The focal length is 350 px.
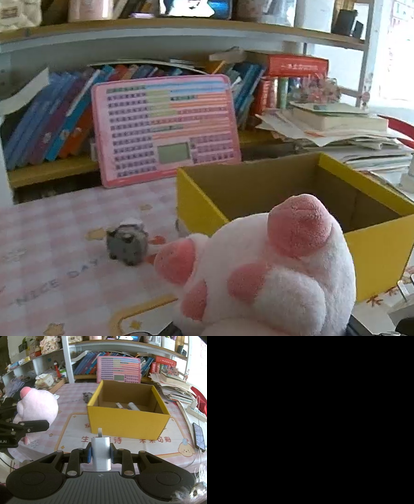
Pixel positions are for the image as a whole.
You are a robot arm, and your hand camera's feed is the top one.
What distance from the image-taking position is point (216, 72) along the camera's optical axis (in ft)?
2.764

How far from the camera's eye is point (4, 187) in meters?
0.617

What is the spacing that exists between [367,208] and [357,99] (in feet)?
1.991

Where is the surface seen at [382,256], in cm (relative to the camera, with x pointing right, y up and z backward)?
(20.2, -9.8, -35.3)

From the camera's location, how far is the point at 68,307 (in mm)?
376

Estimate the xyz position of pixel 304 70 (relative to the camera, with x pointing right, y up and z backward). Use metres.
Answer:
(0.273, 0.296, -0.965)

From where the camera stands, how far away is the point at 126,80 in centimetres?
71.7

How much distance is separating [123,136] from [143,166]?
0.250 feet

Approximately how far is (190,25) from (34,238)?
0.513 metres

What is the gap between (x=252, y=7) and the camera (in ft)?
2.447

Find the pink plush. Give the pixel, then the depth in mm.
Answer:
(270, 309), 97 mm

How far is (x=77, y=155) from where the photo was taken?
74.9 centimetres

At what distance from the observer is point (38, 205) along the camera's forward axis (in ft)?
2.048

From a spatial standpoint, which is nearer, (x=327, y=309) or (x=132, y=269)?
(x=327, y=309)

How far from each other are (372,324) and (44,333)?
0.385m

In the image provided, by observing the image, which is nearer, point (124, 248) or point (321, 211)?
point (321, 211)

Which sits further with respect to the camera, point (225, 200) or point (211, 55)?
point (211, 55)

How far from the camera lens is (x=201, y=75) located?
0.789m
